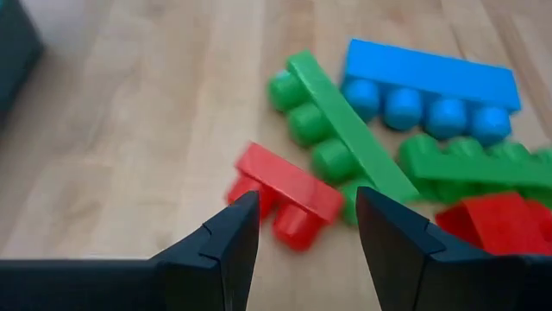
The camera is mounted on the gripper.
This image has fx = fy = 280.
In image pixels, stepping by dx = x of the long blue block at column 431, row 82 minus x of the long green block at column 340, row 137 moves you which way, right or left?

right

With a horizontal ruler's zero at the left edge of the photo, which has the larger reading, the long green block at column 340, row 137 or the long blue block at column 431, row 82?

the long blue block

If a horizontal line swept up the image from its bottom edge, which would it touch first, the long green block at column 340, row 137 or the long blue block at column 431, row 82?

the long green block

